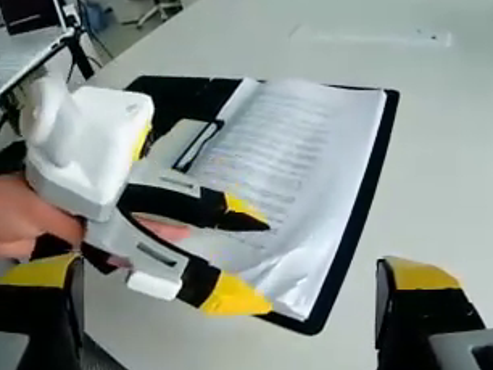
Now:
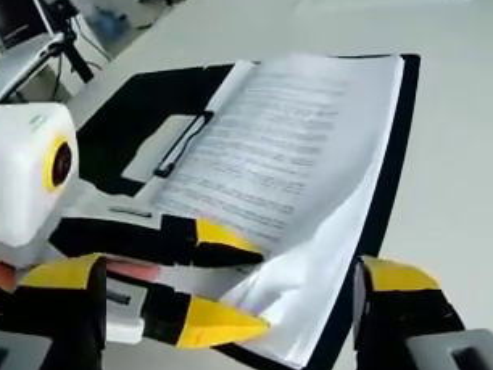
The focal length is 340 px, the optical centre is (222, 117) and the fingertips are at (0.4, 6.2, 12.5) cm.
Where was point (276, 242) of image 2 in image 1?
[281, 223]
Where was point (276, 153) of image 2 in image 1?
[279, 158]
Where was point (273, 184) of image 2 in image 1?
[277, 181]
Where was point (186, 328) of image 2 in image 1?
[212, 295]
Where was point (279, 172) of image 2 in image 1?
[282, 173]
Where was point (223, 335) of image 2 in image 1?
[239, 306]
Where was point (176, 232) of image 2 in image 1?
[211, 201]
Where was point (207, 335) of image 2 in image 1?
[226, 302]
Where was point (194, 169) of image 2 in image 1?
[211, 167]
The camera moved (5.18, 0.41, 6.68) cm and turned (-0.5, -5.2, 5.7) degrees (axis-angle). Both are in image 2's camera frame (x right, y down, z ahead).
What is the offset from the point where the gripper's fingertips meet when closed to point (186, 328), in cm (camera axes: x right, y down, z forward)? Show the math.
Same point in image 1: (212, 295)
Lens distortion: too large to triangulate
Estimated depth ≈ 13.8 cm
Right of the camera ≈ -1.8 cm
Down from the camera ≈ 10.1 cm
From the fingertips = (right, down, depth) - fingertips = (-1.8, 10.1, 13.8) - (0.4, 6.2, 12.5) = (-2.2, 3.9, 1.3) cm
Between the fingers? no
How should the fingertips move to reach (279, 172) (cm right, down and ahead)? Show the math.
Same point in image 1: (282, 173)
Lens distortion: small
Corrected for the turn = (282, 173) rotated by (0.5, 5.2, -5.7) degrees = (320, 163)
Parallax in x = 320 - 279 = 41 px
Pixels from centre = 320 - 222 = 98 px
Depth = (focal length × move right - pixels from centre × move ahead) / parallax = (340 × 5.18 - 98 × 6.68) / 41 = (1761.2 - 654.64) / 41 = 1106.56 / 41 = 27.0 cm
Right of the camera ≈ 4.5 cm
Down from the camera ≈ 4.5 cm
From the fingertips = (right, down, depth) - fingertips = (4.5, 4.5, 27.0) - (0.4, 6.2, 12.5) = (4.1, -1.7, 14.5) cm
Between the fingers? no
